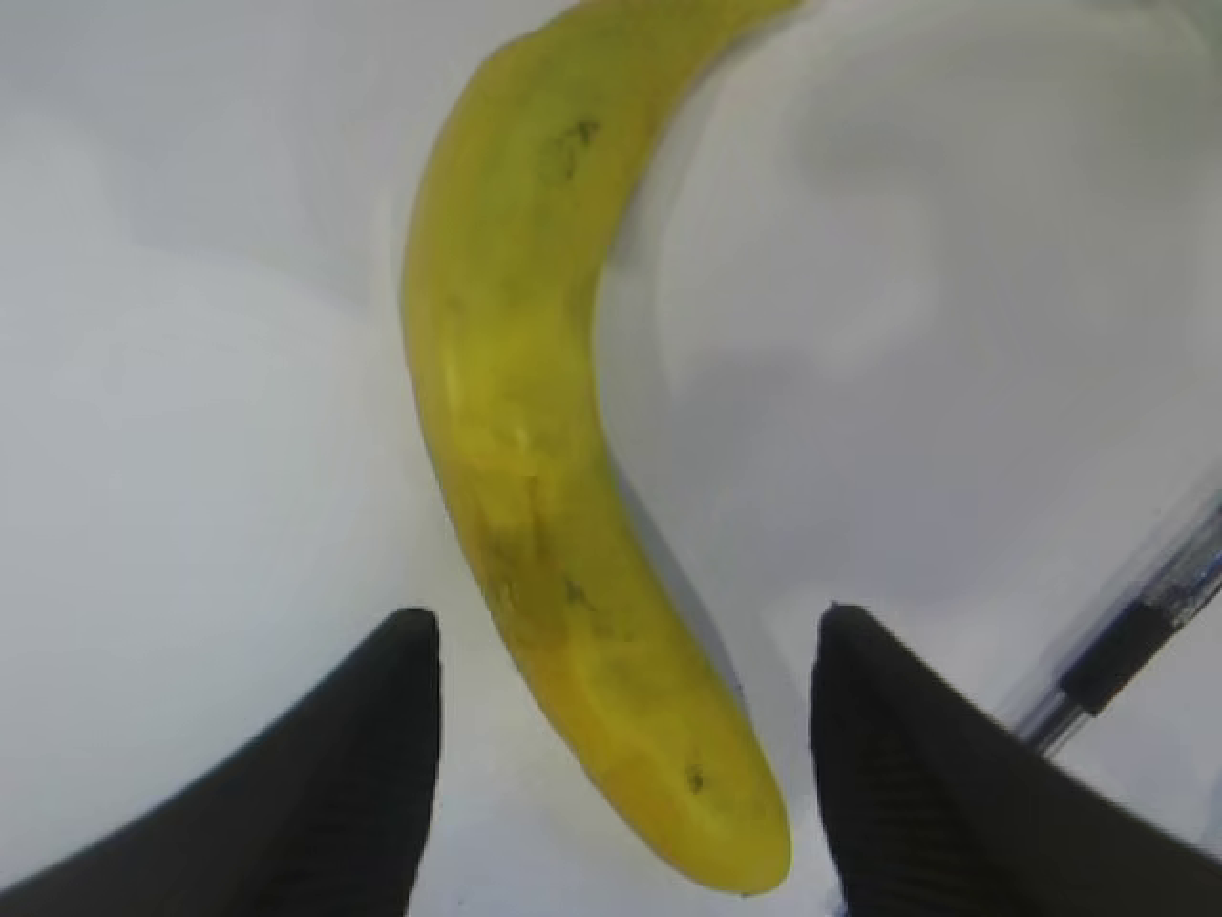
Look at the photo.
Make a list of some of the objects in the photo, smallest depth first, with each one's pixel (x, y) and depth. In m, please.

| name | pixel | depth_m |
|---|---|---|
| yellow banana | [526, 188] | 0.158 |
| black pen | [1186, 583] | 0.235 |

